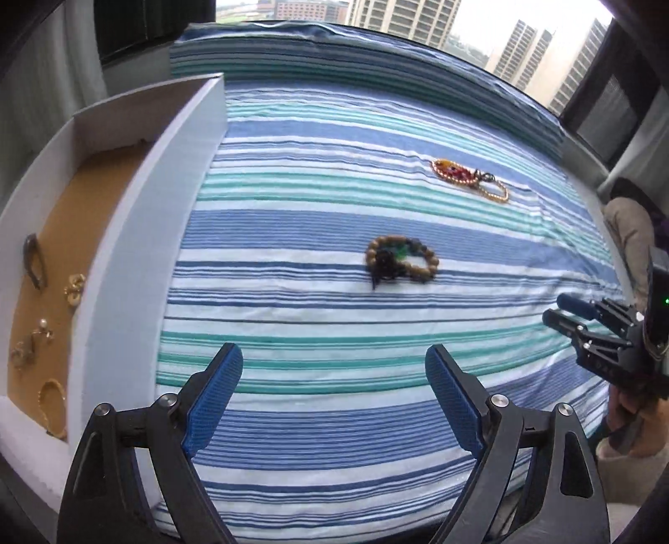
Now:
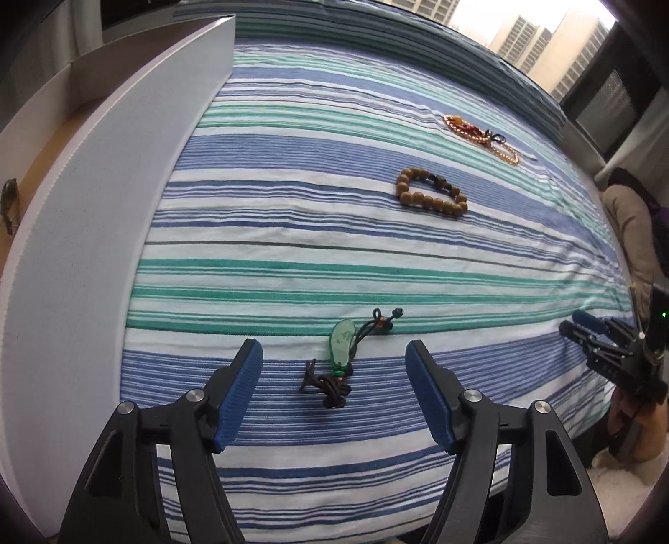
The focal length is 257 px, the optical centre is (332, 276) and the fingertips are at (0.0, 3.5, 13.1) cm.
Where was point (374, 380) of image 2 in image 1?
[343, 427]
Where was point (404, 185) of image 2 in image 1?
[376, 254]
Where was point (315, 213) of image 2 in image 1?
[298, 292]
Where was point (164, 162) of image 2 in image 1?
[172, 240]
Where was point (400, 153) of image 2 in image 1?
[380, 217]
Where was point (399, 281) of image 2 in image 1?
[368, 348]
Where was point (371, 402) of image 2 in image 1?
[340, 442]
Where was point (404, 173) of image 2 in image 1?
[379, 241]
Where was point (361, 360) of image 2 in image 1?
[333, 411]
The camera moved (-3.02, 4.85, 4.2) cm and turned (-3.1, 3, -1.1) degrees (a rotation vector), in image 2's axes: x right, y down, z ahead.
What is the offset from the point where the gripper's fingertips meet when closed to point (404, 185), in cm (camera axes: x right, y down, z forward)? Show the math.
Same point in image 1: (376, 254)
Lens distortion: too large to triangulate
Depth ≈ 21.3 cm
Right of the camera ≈ 6.4 cm
Down from the camera ≈ -8.1 cm
Offset = (right, down, depth) - fingertips = (6.4, -8.1, 21.3) - (0.0, 3.5, 13.1) = (6.4, -11.6, 8.2) cm
Would the fingertips close on that exact spot? no
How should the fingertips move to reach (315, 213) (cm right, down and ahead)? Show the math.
Same point in image 1: (298, 292)
Lens distortion: small
Without the rotation = (298, 292) rotated by (3.1, -3, 1.1) degrees = (284, 277)
Parallax in y = 277 - 213 = 64 px
Pixels from centre = 277 - 276 = 1 px
Depth = (focal length × move down - pixels from centre × move ahead) / parallax = (257 × 4.85 - 1 × 4.2) / 64 = (1246.45 - 4.2) / 64 = 1242.25 / 64 = 19.4 cm
Right of the camera = (x - centre x) × depth / focal length = (315 - 332) × 19.4 / 257 = -1.3 cm
Down from the camera = (y - centre y) × depth / focal length = (213 - 276) × 19.4 / 257 = -4.8 cm
Offset = (right, down, depth) - fingertips = (-1.3, -4.8, 19.4) - (0.0, 3.5, 13.1) = (-1.3, -8.3, 6.3) cm
Would the fingertips close on that exact spot? no
